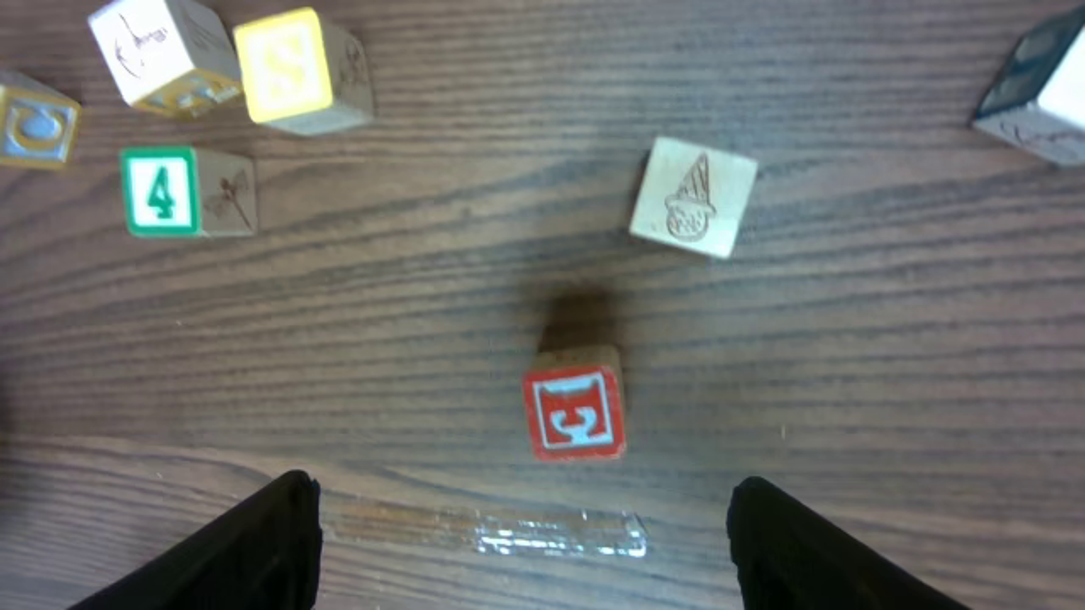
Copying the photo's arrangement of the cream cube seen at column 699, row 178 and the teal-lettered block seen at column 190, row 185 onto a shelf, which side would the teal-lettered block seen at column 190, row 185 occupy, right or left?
left
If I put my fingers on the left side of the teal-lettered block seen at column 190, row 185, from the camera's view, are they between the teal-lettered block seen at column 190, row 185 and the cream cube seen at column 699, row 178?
no
